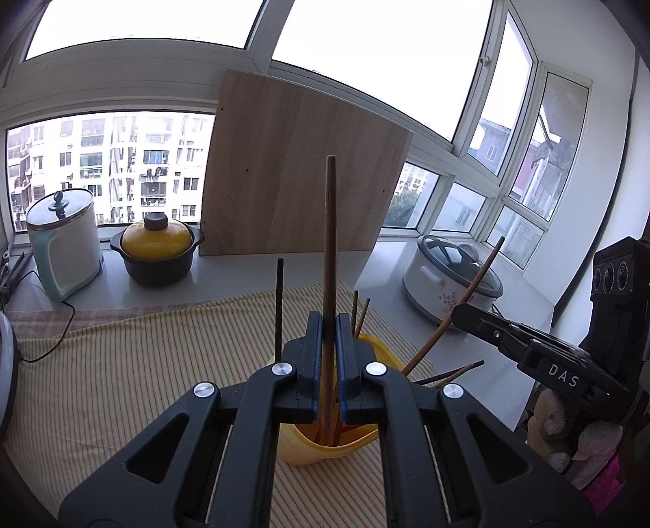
> Give me the range from the camera to the spot at (404, 64).
Looks like 62.6 centimeters.
> Give me the range from the camera to the spot at (150, 139).
Looks like 41.5 centimeters.
> Give me the range from the camera to the spot at (135, 156).
Looks like 41.4 centimeters.
> Give me the range from the camera to the spot at (313, 446).
Looks like 14.9 centimeters.
> Give me the range from the camera to the spot at (354, 411).
Looks like 6.4 centimeters.
> Give me the range from the camera to the spot at (270, 271).
Looks like 57.1 centimeters.
> Please report the distance between the lens and the spot at (179, 304).
Close to 39.1 centimeters.
